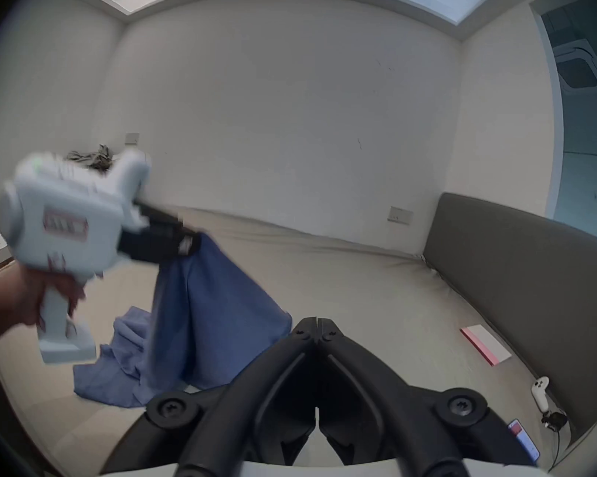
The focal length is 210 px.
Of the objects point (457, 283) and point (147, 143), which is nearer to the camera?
point (457, 283)

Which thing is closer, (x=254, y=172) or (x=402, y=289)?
(x=402, y=289)

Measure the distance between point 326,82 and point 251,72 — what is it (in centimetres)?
51.2

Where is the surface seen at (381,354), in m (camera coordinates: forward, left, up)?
(0.474, -0.213, -0.310)

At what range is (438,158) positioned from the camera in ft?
3.784

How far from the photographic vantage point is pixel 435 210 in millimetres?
1243

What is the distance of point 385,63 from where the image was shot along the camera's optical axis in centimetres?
99.8

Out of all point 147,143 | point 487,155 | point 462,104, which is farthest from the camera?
point 147,143

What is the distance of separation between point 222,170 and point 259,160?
0.265 metres

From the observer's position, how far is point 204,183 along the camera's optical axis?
1352 millimetres

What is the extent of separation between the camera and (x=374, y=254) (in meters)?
1.220

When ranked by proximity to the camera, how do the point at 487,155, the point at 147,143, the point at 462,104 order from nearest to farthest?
1. the point at 487,155
2. the point at 462,104
3. the point at 147,143

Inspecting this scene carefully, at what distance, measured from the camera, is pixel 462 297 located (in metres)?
0.822

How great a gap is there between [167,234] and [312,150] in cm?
117.6

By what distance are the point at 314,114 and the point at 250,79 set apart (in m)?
0.510

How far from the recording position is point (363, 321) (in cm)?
60.8

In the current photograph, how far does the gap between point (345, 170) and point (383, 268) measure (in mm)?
648

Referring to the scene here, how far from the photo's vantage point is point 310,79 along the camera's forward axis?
1.089 m

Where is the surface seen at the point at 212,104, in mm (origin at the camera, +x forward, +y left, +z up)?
(1180, 609, 910)

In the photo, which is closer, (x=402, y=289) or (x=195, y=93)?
(x=402, y=289)

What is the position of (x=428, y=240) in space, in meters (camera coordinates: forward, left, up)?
(1.276, -0.897, -0.022)

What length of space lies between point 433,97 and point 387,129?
46.6cm

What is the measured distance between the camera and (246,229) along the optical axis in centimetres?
120.6
